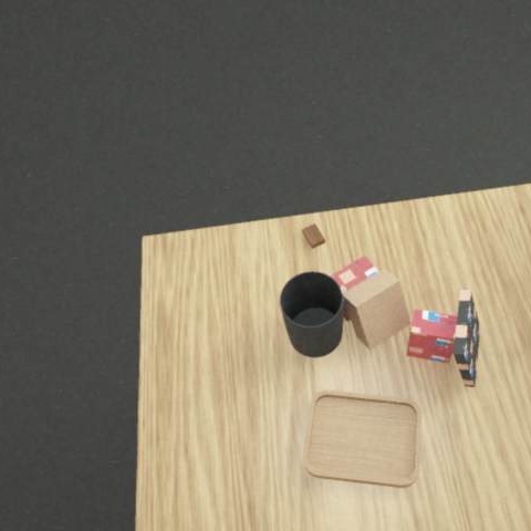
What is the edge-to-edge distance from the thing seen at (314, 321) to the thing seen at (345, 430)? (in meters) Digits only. 0.068
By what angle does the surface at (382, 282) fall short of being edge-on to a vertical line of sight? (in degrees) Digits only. 65
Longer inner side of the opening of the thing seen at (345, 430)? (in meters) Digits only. 0.173
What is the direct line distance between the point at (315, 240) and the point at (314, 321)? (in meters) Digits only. 0.174
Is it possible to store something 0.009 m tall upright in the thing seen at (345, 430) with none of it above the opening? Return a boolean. True
